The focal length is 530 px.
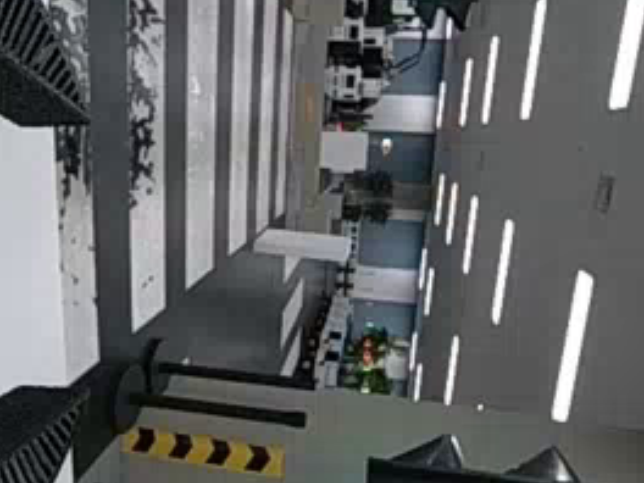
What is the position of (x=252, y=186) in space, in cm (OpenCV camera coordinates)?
(-63.6, -49.3, 473.8)

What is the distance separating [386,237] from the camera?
1468.5cm

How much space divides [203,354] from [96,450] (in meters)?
1.503

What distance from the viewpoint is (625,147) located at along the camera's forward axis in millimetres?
3654

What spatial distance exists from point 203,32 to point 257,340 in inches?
128.09

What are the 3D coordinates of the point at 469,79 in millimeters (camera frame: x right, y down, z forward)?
(2672, -2981, 10048)

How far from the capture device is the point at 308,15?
623.6 centimetres

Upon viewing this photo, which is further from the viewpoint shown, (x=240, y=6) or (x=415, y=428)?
(x=240, y=6)

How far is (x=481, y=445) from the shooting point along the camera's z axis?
2.681 meters

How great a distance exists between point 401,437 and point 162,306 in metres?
1.440

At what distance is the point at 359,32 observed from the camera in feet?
28.932

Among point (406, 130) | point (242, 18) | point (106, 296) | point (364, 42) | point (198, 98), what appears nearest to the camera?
point (106, 296)

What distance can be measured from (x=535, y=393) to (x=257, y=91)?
11.911ft

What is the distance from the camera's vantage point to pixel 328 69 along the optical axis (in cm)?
876.0

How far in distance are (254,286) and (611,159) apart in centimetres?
313.5

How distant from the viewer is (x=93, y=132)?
79.64 inches

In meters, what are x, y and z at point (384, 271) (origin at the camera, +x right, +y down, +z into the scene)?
(1.665, 0.847, 14.800)

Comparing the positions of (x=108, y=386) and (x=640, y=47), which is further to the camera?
(x=640, y=47)

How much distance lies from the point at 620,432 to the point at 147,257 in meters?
2.643

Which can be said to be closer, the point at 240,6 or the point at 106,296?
the point at 106,296

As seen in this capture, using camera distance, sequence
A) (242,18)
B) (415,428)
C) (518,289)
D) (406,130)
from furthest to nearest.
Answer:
1. (406,130)
2. (518,289)
3. (242,18)
4. (415,428)

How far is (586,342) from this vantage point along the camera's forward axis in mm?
3898

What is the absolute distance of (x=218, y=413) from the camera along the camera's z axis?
237.7cm
